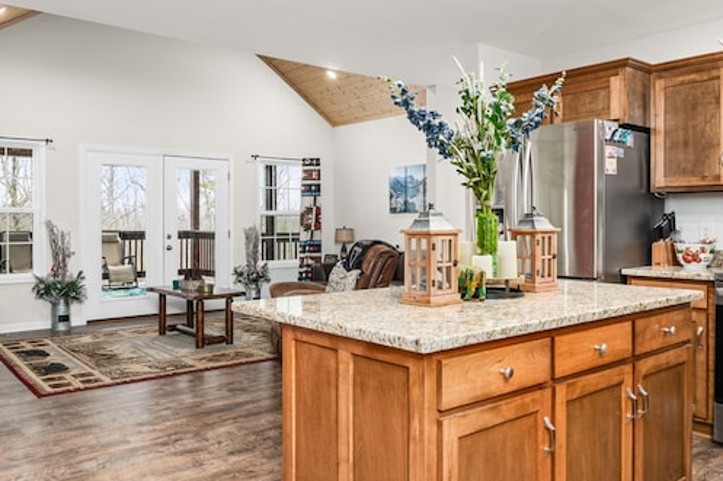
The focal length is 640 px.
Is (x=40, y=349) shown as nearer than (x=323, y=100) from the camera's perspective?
Yes

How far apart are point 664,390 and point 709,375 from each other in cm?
124

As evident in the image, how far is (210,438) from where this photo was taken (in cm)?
351

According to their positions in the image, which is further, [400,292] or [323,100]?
[323,100]

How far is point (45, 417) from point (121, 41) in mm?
5076

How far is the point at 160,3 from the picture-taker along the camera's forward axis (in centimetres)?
360

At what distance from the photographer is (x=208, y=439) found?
3486mm

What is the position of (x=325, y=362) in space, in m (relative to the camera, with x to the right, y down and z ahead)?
(-0.11, 0.37, 1.96)

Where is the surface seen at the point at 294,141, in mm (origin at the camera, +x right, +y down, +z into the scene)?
(-946, -1403, 9022)

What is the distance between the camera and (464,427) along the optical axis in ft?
5.55

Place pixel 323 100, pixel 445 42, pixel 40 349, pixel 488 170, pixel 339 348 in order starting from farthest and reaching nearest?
pixel 323 100
pixel 40 349
pixel 445 42
pixel 488 170
pixel 339 348

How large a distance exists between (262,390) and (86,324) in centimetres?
374

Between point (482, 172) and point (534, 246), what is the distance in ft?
1.34

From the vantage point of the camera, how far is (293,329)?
2.08 m

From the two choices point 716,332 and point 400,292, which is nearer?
point 400,292

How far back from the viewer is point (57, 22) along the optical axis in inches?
279

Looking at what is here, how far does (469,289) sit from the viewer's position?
2222 millimetres

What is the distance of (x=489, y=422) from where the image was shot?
1.76m

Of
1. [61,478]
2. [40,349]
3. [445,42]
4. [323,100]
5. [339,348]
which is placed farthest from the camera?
[323,100]

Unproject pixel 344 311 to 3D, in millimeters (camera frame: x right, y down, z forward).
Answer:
(-55, 225, 2033)

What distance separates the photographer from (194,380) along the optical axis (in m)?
4.77

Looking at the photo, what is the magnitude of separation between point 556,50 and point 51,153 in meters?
5.43

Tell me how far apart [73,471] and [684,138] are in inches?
148
